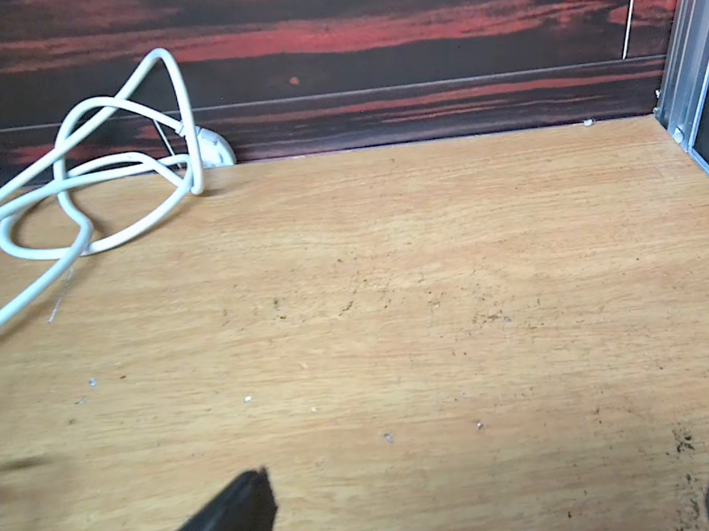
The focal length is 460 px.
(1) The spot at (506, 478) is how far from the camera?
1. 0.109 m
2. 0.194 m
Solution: 2.
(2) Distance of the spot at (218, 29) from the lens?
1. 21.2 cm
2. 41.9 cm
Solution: 2.
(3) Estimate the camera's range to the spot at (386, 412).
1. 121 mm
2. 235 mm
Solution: 2.
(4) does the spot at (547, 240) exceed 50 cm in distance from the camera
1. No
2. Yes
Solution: 1.
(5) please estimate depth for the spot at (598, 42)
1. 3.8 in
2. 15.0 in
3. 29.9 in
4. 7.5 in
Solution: 2.
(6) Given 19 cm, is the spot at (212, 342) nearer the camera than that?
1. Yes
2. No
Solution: 2.
